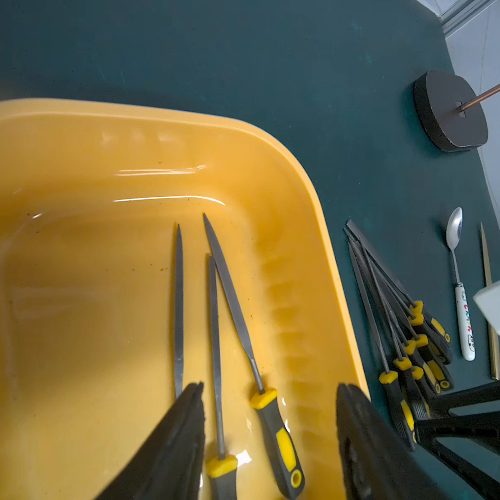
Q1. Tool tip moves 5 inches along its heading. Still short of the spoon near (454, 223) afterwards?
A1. Yes.

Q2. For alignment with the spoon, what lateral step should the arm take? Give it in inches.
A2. Right 9.3 inches.

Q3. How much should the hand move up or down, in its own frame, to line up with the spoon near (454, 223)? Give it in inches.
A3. Down 2.2 inches.

